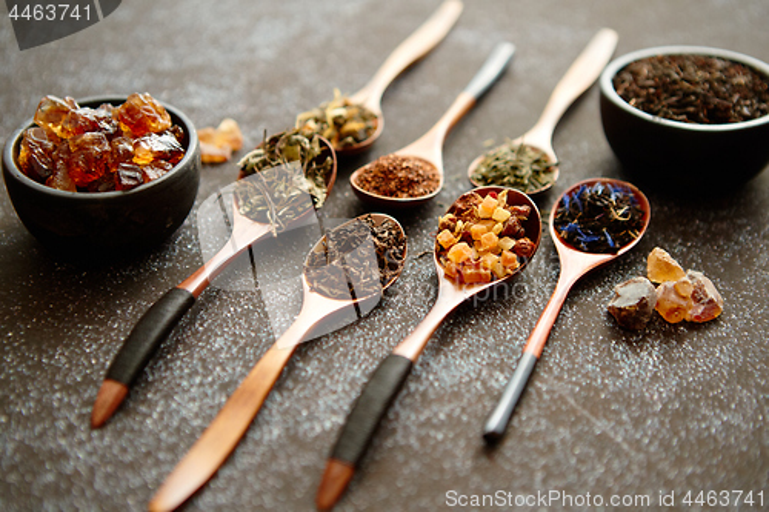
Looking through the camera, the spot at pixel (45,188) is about 307 mm away.
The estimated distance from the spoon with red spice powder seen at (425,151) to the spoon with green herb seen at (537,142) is 62 mm.
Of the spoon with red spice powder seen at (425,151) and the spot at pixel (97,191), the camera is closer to the spot at pixel (97,191).
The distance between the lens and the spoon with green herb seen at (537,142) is 419 mm.
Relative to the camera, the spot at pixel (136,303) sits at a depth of 334 mm.
